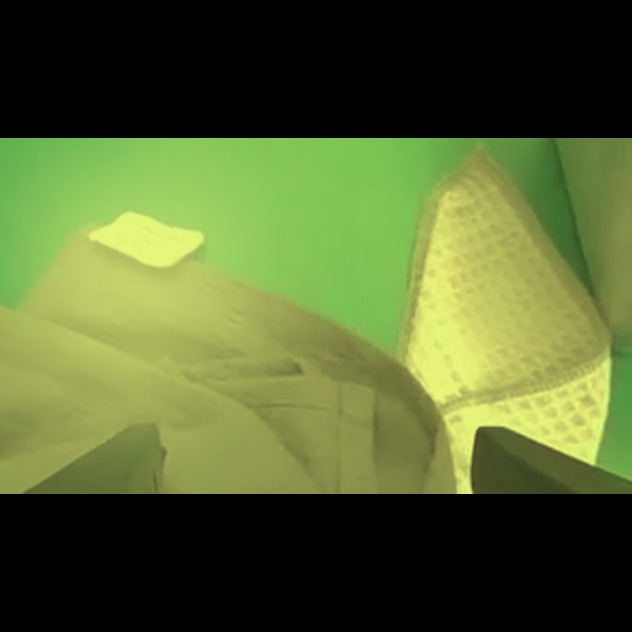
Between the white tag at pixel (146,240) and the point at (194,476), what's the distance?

around 0.143 metres

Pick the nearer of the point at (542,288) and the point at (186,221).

the point at (542,288)

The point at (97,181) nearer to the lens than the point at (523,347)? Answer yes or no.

no

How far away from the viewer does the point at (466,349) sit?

around 0.297 metres

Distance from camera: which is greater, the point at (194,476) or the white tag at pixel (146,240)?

the white tag at pixel (146,240)

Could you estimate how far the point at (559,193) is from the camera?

around 0.333 metres

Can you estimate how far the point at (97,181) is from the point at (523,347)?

around 0.244 metres

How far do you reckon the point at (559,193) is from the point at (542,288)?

around 0.055 metres

